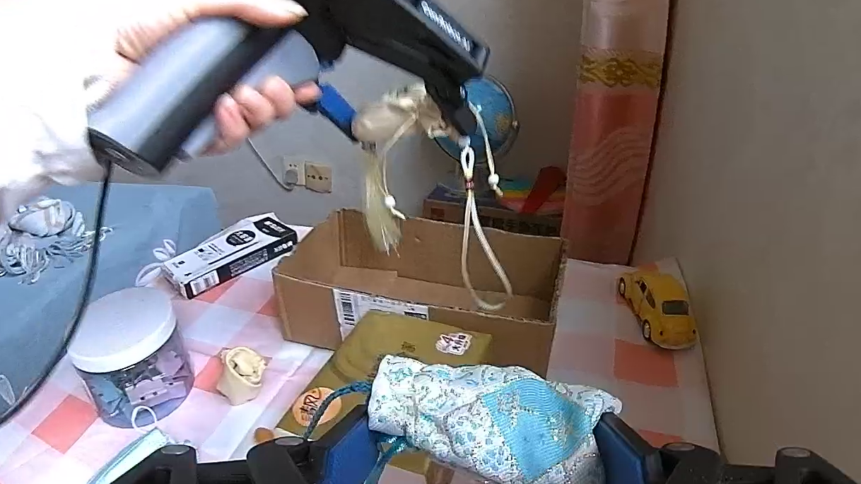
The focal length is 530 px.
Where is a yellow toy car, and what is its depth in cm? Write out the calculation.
Location: (658, 304)
Edges: (639, 319), (687, 292)
Size in pixels = √((687 - 639)² + (319 - 292)²) = 55 px
True size ≈ 5.2 cm
Distance = focal length · true size / size in pixels = 530 · 5.2 / 55 = 50.1 cm
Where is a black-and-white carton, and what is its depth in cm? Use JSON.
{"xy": [237, 255], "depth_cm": 52.9}
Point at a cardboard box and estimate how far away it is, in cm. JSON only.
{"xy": [421, 273], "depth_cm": 51.9}
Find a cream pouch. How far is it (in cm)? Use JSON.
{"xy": [393, 117], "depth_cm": 32.5}
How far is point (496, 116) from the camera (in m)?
1.14
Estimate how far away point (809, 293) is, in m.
0.27
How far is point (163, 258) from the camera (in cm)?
87.2
